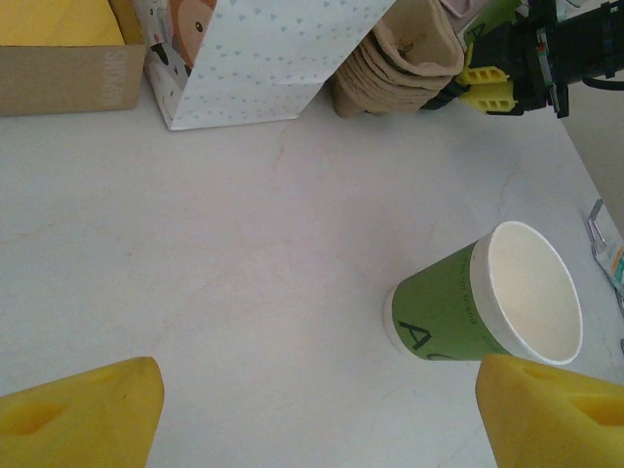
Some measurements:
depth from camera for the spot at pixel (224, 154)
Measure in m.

Depth: 0.282 m.

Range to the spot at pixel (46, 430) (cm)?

The depth is 6.1 cm.

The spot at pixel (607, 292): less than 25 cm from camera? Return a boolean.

false

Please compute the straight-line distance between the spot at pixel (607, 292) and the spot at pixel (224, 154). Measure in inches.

About 20.5 in, straight-line.

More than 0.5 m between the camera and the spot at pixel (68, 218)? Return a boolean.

false

